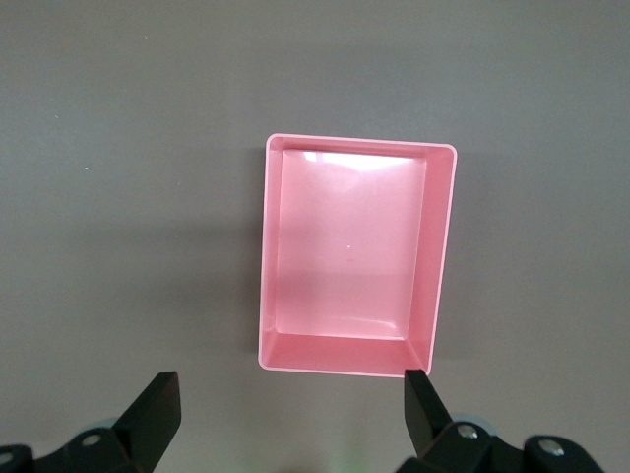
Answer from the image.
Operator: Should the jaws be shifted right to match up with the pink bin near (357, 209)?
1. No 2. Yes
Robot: 2. Yes
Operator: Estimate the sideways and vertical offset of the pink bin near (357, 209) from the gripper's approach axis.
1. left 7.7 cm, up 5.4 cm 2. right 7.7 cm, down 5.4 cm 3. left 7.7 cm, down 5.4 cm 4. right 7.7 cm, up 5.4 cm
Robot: 4. right 7.7 cm, up 5.4 cm
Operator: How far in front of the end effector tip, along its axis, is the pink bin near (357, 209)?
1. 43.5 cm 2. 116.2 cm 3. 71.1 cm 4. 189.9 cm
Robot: 1. 43.5 cm
